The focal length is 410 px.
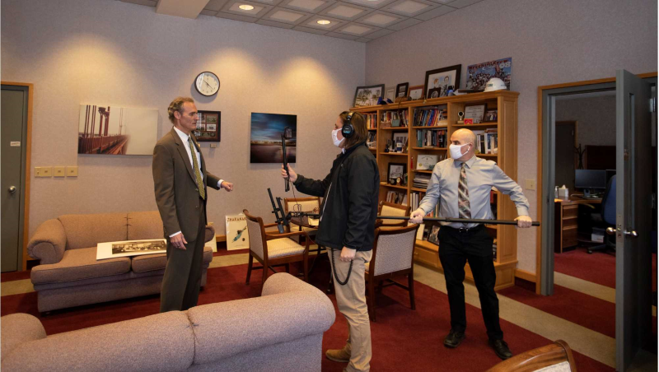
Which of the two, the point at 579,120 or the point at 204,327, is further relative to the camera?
the point at 579,120

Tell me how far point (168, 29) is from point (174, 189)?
11.8ft

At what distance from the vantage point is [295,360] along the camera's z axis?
184cm

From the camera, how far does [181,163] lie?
9.65 feet

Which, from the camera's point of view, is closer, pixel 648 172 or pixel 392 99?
pixel 648 172

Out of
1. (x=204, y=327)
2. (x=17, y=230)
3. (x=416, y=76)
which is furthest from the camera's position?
(x=416, y=76)

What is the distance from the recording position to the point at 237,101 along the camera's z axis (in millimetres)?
6086

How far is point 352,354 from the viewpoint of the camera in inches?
101

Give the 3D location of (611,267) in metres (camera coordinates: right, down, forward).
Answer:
(3.68, 1.06, 5.39)

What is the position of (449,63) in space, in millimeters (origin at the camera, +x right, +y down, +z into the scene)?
(1589, -1622, 5477)

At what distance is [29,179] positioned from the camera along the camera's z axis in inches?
193

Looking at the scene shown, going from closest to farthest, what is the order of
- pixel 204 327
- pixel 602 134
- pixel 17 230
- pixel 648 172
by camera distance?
pixel 204 327, pixel 648 172, pixel 17 230, pixel 602 134

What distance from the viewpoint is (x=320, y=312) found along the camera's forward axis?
180cm

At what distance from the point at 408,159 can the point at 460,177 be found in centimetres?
261

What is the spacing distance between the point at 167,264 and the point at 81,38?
3725 millimetres

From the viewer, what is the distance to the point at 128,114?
5340 millimetres

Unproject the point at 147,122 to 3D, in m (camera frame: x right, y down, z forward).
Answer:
(-2.40, -0.84, 5.44)

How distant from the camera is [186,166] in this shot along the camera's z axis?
2961 millimetres

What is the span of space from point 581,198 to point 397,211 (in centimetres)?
389

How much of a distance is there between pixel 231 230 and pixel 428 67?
3.68 metres

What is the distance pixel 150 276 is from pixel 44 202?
2.07 metres

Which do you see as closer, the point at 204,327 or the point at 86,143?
the point at 204,327

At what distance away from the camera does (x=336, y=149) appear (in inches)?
276
